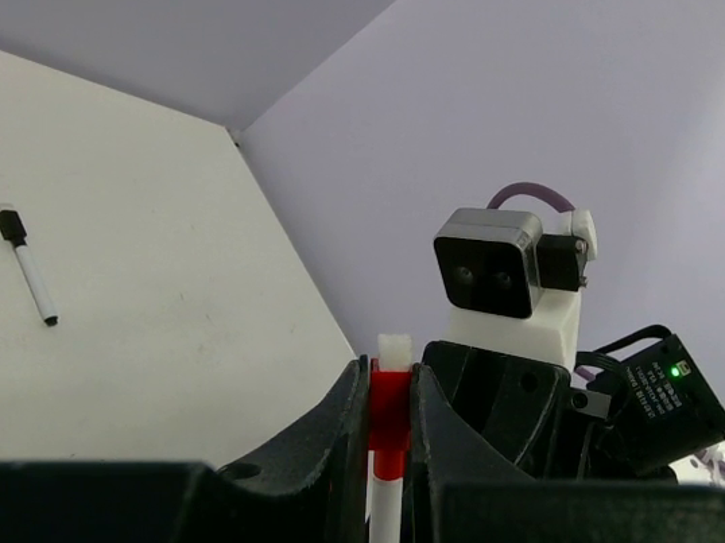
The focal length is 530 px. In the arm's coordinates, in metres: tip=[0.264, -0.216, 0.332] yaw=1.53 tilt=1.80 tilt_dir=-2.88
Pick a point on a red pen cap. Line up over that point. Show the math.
Red pen cap: pixel (388, 411)
Going straight down, the gripper lands: left of the image
Error right in the image ~ 0.001 m
Error up in the image ~ -0.012 m
Image right, in the arm's axes = (cos(yaw), sin(yaw)) = (cos(1.53), sin(1.53)) = (0.041, 0.999)
Image up, in the arm's axes = (-sin(yaw), cos(yaw)) = (-0.999, 0.041)
Move = error right * image right + error up * image up = 0.001 * (0.041, 0.999) + (-0.012) * (-0.999, 0.041) = (0.012, 0.001) m
Target = tip + move = (0.264, -0.216) + (0.012, 0.001) = (0.276, -0.215) m
Length of the move = sqrt(0.012**2 + 0.001**2) = 0.012 m
Lined up already (within 0.02 m)? 0.012 < 0.02, so yes
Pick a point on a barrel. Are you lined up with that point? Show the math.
Barrel: pixel (380, 524)
Going straight down, the gripper lands: left of the image
Error right in the image ~ 0.035 m
Error up in the image ~ -0.012 m
Image right, in the arm's axes = (cos(yaw), sin(yaw)) = (cos(1.53), sin(1.53)) = (0.041, 0.999)
Image up, in the arm's axes = (-sin(yaw), cos(yaw)) = (-0.999, 0.041)
Move = error right * image right + error up * image up = 0.035 * (0.041, 0.999) + (-0.012) * (-0.999, 0.041) = (0.013, 0.034) m
Target = tip + move = (0.264, -0.216) + (0.013, 0.034) = (0.277, -0.182) m
Length of the move = sqrt(0.013**2 + 0.034**2) = 0.036 m
Lined up (within 0.02 m)? 0.036 >= 0.02, so no
